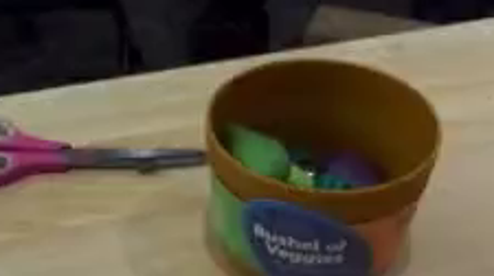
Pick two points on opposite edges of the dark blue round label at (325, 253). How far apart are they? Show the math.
True size: about 7.1 cm
Edge pixels: (249, 253), (372, 253)
Apparent size = 372 - 249 = 123 px
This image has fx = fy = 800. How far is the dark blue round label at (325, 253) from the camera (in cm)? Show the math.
Distance from the camera = focal length * true size / apparent size = 800 * 7.1 / 123 = 46.2 cm
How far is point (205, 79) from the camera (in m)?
0.71
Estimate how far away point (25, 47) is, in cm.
266.1
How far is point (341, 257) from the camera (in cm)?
46.2
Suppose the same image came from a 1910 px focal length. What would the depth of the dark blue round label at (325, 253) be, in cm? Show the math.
Distance from the camera = focal length * true size / apparent size = 1910 * 7.1 / 123 = 110.3 cm
